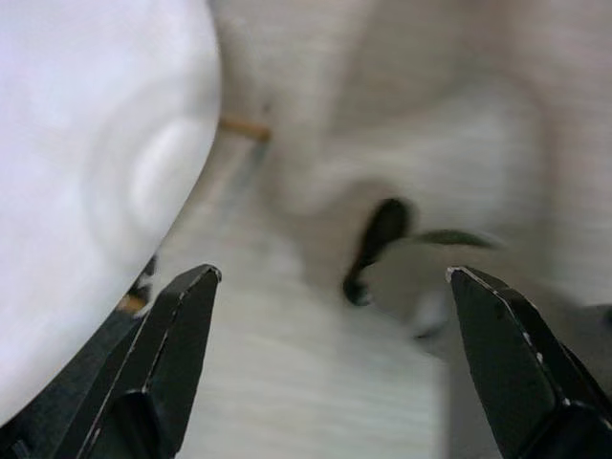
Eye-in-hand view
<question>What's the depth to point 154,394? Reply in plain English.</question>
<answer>As far as I can tell, point 154,394 is 6.9 centimeters from the camera.</answer>
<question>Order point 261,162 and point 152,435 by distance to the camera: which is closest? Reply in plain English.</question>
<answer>Comparing how far point 261,162 and point 152,435 are from the camera, the nearer is point 152,435.</answer>
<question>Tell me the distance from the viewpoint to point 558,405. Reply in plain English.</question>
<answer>From the viewpoint of this photo, point 558,405 is 6.7 centimeters away.</answer>
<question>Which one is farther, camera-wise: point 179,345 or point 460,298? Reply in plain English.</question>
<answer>Of point 179,345 and point 460,298, the more distant from the viewpoint is point 460,298.</answer>
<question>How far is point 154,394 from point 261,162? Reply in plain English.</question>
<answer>The real-world distance between point 154,394 and point 261,162 is approximately 58.2 centimeters.</answer>
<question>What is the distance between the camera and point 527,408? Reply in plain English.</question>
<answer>The estimated depth of point 527,408 from the camera is 7.5 centimeters.</answer>
